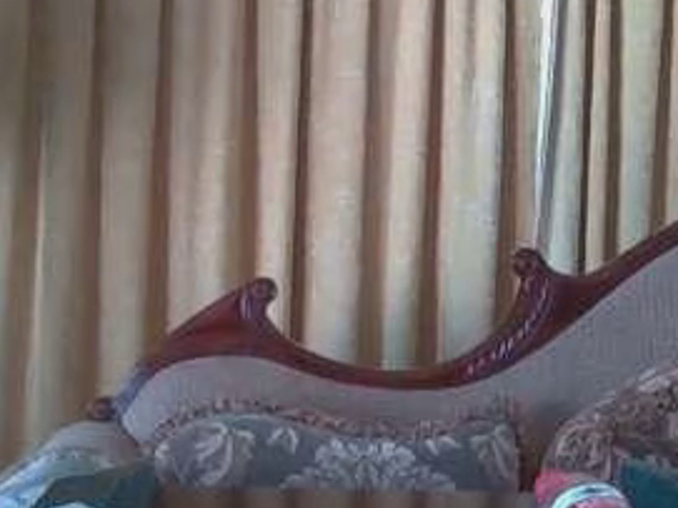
Between the point at [243, 364] and the point at [103, 143], which is at greater depth?
Answer: the point at [103, 143]
Between the point at [541, 451] and the point at [81, 266], which is at greater depth?
Answer: the point at [81, 266]
Between the point at [531, 18] and the point at [626, 336], which is at greater depth?
Answer: the point at [531, 18]
Report the depth value at the point at [524, 103]. Use metres.
Answer: about 2.59 meters
Estimate the distance that separates the point at [541, 451] and the point at [243, 364]. Use metres.
Answer: about 0.61 meters
